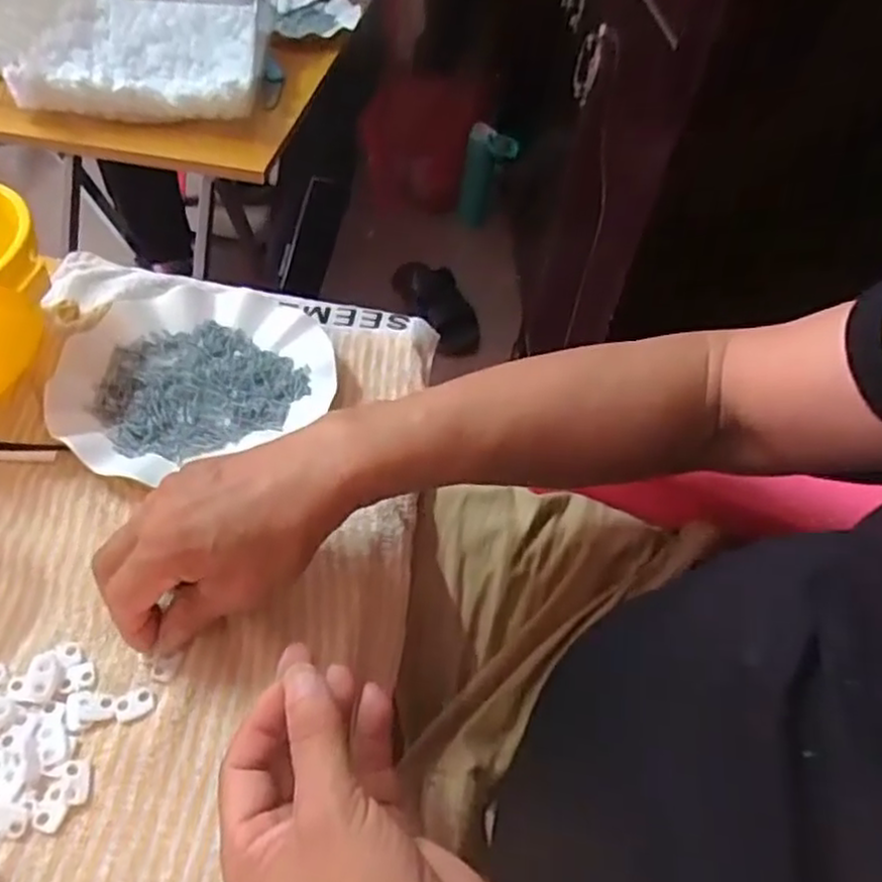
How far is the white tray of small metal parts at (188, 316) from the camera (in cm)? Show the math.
Edges: (46, 384), (337, 384)
Real span ≈ 20.0 cm
Span in pixels = 337 - 46 = 291 px
Focal length ≈ 730 px
Depth = focal length × real span / span in pixels = 730 × 20.0 / 291 = 50.2 cm
